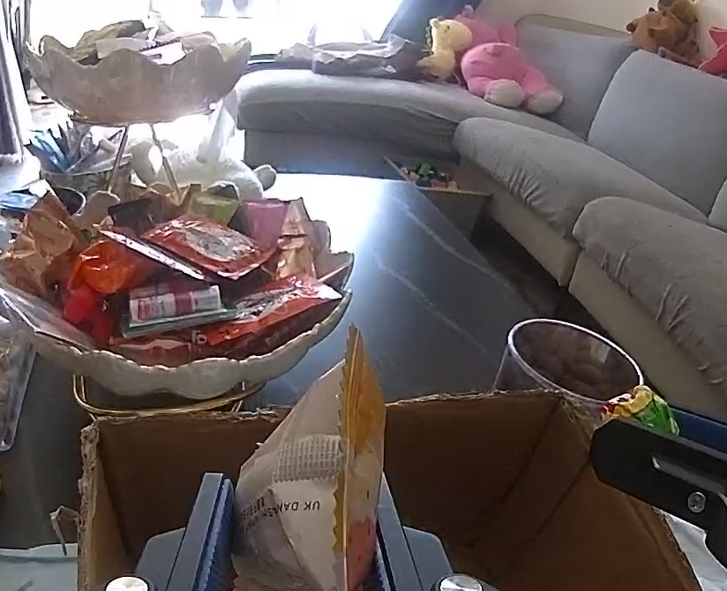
The distance between the lens and point (633, 25) is 180cm.
Along the camera's viewing axis, point (602, 388) is 35cm out.
Looking through the camera, point (449, 447) is about 26cm away.
The distance from point (449, 447) to point (602, 388) is 15cm.
Point (349, 28) is at a depth of 324cm.
Along the camera's viewing axis, point (303, 73) is 178cm out.
Point (365, 515) has a depth from the camera of 9cm.
The actual distance between point (349, 28) and point (165, 61) is close to 330cm.
